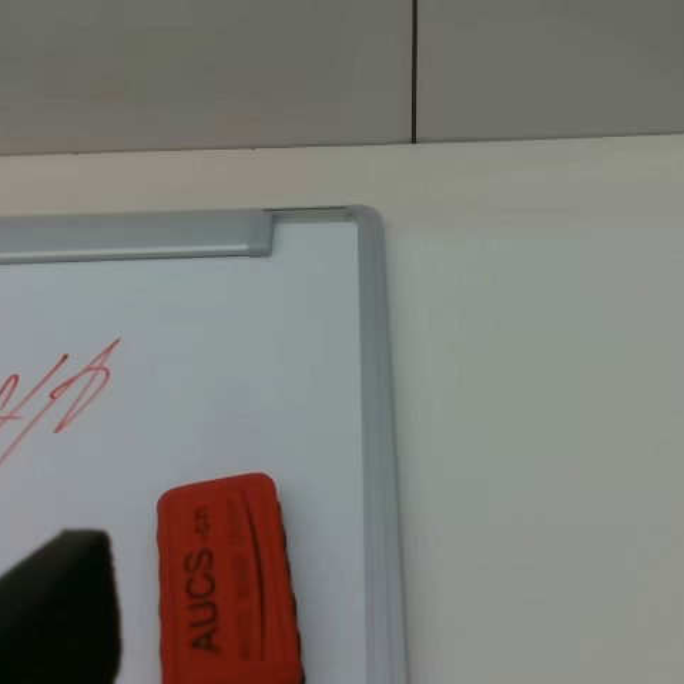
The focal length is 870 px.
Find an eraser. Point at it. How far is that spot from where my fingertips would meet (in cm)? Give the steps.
Where the fingertips would meet: at (418, 559), depth ~ 12.0 cm
Eraser: at (224, 572), depth ~ 37.2 cm
Forward = object depth - fingertip depth = 37.2 - 12.0 = 25.2 cm
Right of the fingertips ~ -7.8 cm
Down from the fingertips ~ 6.8 cm
Distance = sqrt(forward**2 + right**2 + down**2) = sqrt(25.2**2 + (-7.8)**2 + 6.8**2) = 27.2 cm
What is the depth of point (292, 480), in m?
0.436
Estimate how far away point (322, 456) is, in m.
0.447
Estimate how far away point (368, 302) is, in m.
0.522
